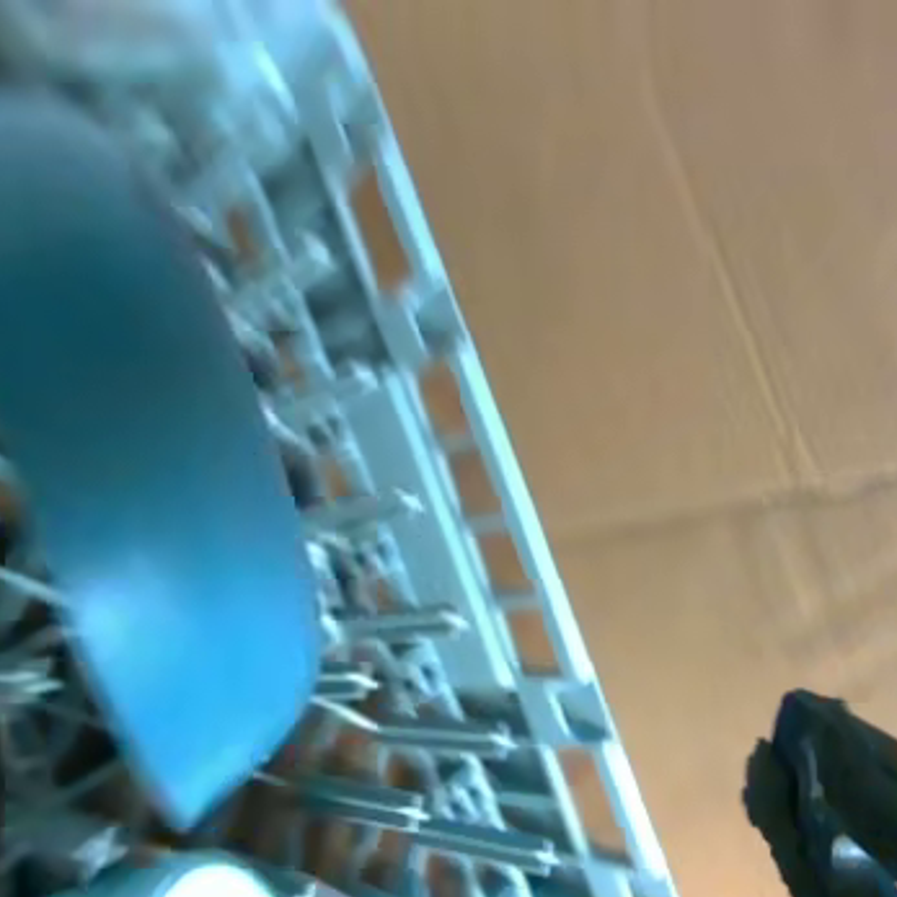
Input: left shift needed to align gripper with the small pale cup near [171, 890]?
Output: yes
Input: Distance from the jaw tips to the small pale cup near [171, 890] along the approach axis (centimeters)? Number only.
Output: 9.0
